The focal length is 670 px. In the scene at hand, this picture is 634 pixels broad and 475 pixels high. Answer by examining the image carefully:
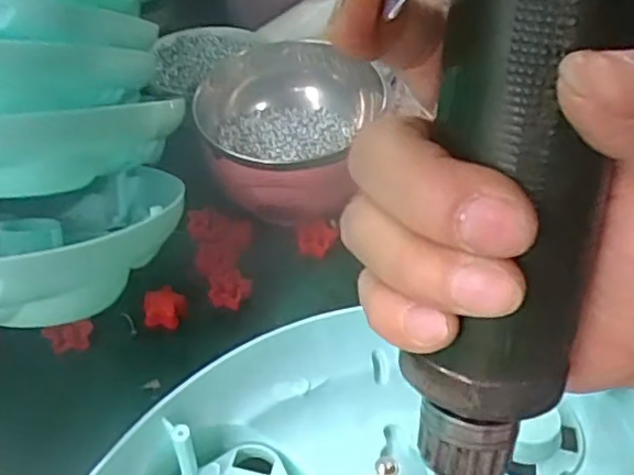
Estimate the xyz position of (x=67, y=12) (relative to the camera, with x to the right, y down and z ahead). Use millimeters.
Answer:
(-125, -113, 334)

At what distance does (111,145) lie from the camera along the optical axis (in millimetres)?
331

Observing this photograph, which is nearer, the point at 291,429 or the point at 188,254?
the point at 291,429

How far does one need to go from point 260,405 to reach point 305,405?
0.020 metres

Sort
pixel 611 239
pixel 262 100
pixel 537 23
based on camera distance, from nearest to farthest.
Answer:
pixel 537 23 → pixel 611 239 → pixel 262 100

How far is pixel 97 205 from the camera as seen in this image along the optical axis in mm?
448

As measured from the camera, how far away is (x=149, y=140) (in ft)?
1.202

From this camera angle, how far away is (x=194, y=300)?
1.312 ft

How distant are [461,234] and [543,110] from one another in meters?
0.030

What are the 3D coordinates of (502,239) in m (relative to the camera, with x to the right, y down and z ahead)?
(0.038, 0.000, 0.136)

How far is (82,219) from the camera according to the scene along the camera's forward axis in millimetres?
437

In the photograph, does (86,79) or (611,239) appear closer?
(611,239)

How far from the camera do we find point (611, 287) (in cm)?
16.4

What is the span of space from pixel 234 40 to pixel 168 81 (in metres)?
0.082

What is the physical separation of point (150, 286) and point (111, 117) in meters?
0.121

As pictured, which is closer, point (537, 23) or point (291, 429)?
point (537, 23)

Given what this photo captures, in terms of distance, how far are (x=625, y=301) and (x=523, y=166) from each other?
2.04 inches

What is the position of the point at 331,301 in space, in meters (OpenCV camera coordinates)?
(0.009, 0.039, 0.408)

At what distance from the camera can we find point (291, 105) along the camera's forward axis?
0.477 m

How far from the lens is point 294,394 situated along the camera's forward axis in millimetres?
298

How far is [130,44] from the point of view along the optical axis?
385mm

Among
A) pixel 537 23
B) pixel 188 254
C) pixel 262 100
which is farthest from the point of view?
pixel 262 100

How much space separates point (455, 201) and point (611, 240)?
4.9cm
